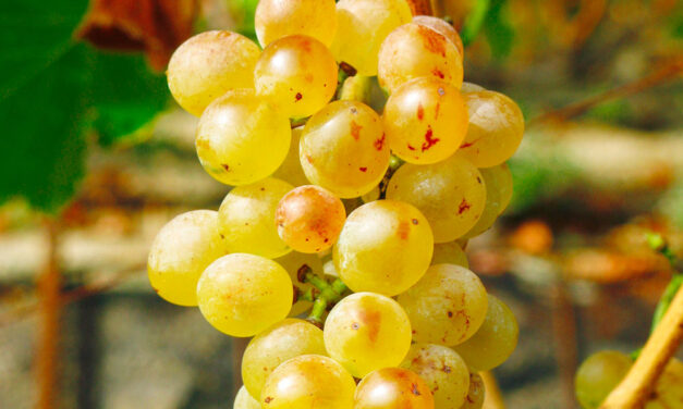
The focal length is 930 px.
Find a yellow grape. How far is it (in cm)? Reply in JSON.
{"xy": [383, 248], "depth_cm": 15.3}
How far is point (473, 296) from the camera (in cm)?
16.2
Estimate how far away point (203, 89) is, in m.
0.17
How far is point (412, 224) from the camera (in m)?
0.15
